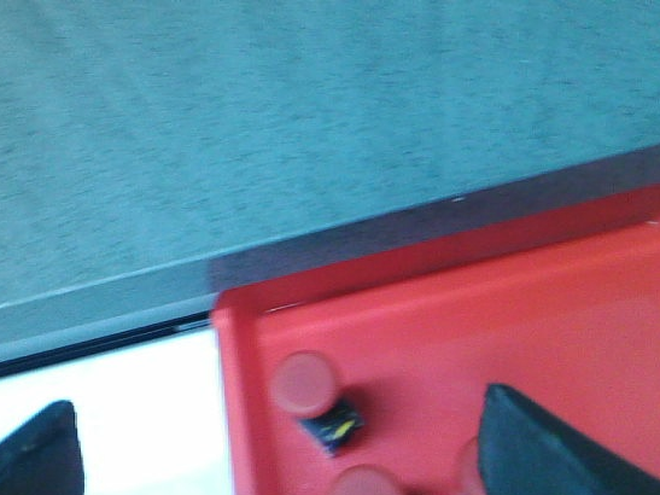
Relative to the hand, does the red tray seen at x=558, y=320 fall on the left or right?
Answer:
right
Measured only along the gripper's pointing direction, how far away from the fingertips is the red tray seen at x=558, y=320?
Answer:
25.1 centimetres
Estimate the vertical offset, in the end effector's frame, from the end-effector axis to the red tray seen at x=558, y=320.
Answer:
down: 9.0 centimetres
